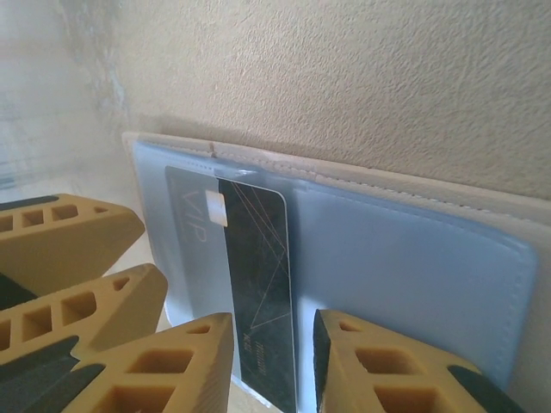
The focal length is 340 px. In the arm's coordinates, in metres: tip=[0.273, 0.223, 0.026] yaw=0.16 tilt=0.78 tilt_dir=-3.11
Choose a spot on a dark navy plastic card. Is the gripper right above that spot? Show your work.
Dark navy plastic card: pixel (256, 258)
Where the gripper would land: (297, 311)
Offset right in the image ≈ -0.016 m
Offset up in the image ≈ 0.012 m
Image right, in the arm's axes = (cos(yaw), sin(yaw)) = (cos(0.16), sin(0.16)) = (0.987, 0.159)
Image up, in the arm's axes = (-sin(yaw), cos(yaw)) = (-0.159, 0.987)
Move = offset right × image right + offset up × image up = -0.016 × (0.987, 0.159) + 0.012 × (-0.159, 0.987) = (-0.018, 0.009) m
Goal = tip + move = (0.273, 0.223) + (-0.018, 0.009) = (0.255, 0.232) m
Length of the move = √((-0.018)² + 0.009²) = 0.02012 m
Lined up (within 0.02 m)? 0.02012 ≥ 0.02, so no
